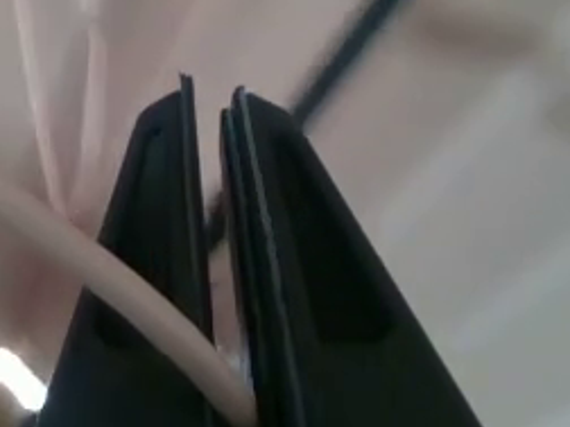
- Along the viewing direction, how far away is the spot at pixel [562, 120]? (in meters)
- I'd estimate 0.729 m.
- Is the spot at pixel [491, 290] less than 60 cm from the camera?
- no
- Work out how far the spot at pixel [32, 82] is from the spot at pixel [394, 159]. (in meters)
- About 0.376 m.
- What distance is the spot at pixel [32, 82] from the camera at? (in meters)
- 0.702 m.
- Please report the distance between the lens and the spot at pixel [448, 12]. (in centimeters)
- Approximately 64.6 cm.
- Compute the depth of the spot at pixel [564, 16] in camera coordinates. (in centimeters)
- Estimated at 64.9 cm.
